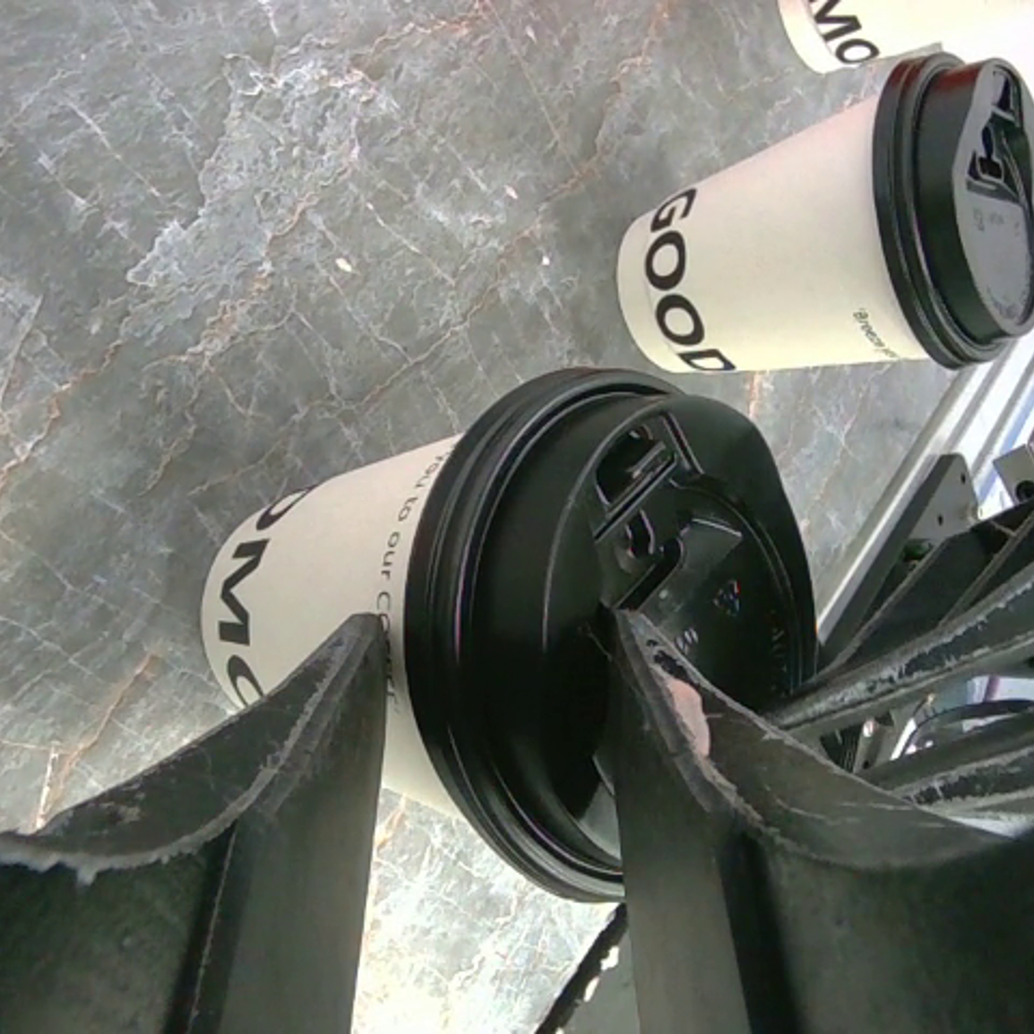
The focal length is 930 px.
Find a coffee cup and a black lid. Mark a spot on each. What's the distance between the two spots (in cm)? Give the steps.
Coffee cup: at (843, 253), depth ≈ 26.1 cm
Black lid: at (957, 138), depth ≈ 24.2 cm
Gap across the image ≈ 3.4 cm
Depth gap = 26.1 − 24.2 = 1.9 cm
Distance = √(gap across the image² + depth gap²) = √(3.4² + 1.9²) = 3.9 cm
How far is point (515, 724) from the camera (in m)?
0.13
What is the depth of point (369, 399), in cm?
25.9
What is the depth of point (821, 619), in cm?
41.9
